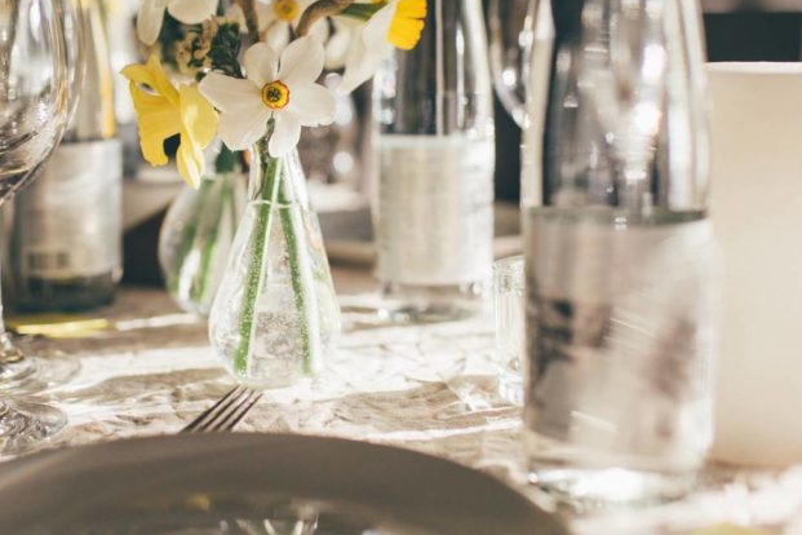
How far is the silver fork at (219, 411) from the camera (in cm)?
69.5
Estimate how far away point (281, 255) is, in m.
0.746
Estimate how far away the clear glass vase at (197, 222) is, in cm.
91.7
